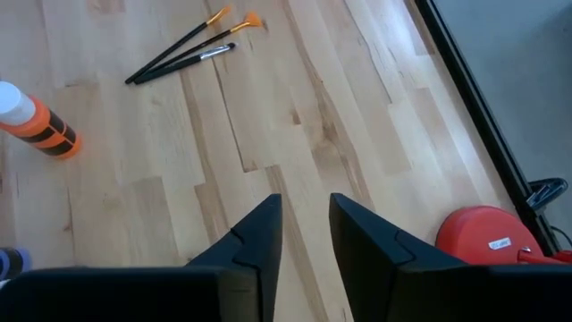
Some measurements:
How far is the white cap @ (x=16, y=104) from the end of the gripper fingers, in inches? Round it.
9 in.
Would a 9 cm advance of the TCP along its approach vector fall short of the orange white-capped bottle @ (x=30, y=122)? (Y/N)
Y.
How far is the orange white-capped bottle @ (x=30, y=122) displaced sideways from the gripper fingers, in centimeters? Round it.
Left by 21 cm.
